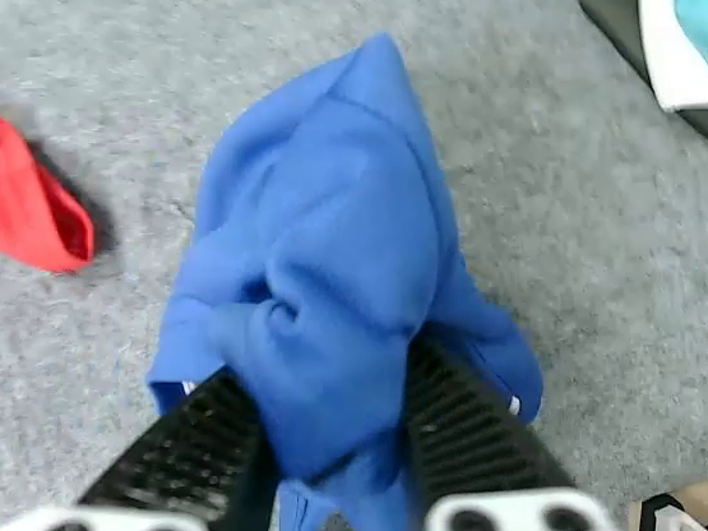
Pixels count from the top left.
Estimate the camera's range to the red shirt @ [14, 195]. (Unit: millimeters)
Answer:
314
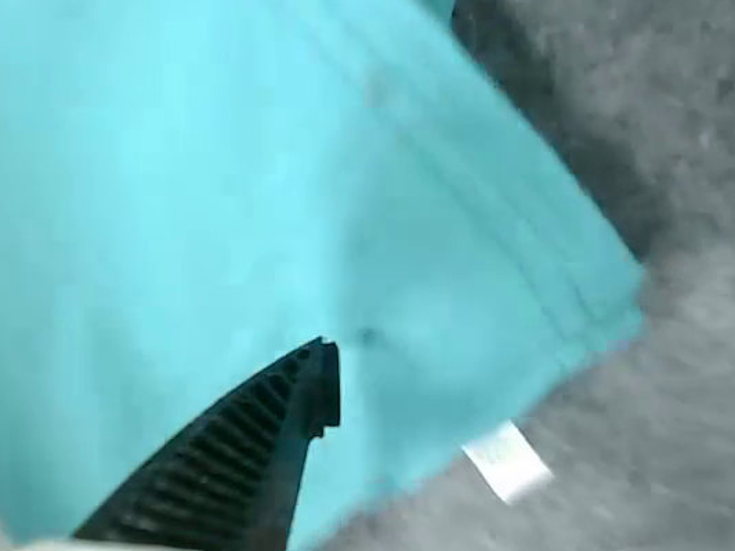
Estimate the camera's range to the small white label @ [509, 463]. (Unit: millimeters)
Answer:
156
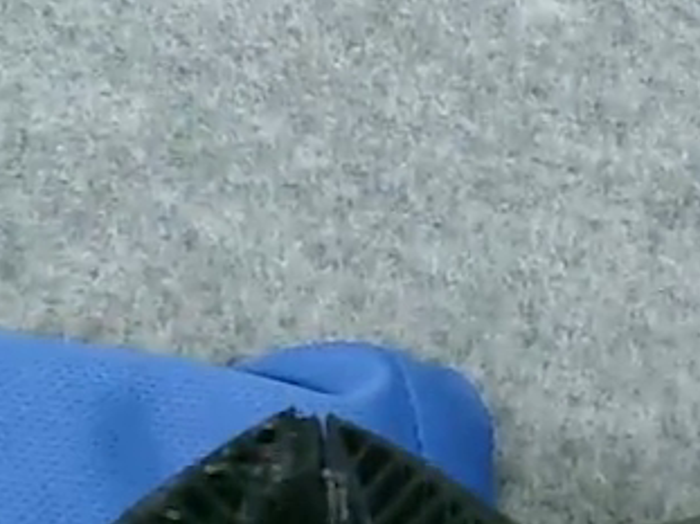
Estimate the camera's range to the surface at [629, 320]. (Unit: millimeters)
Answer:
212
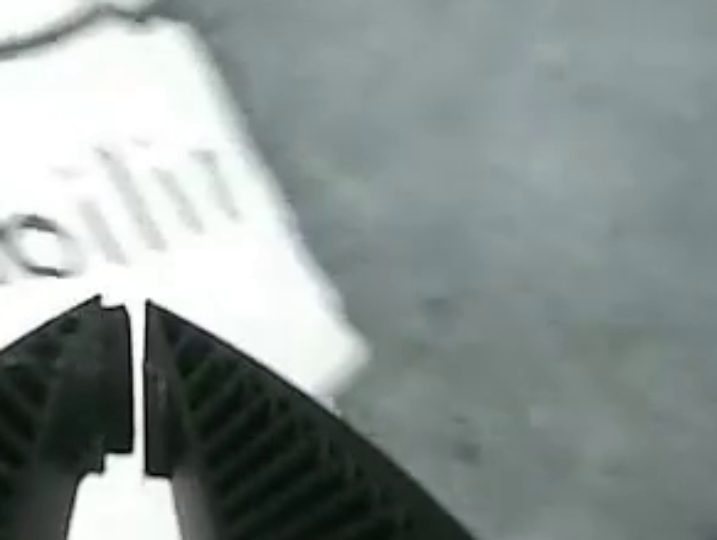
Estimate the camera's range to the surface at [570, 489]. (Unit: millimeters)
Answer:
231
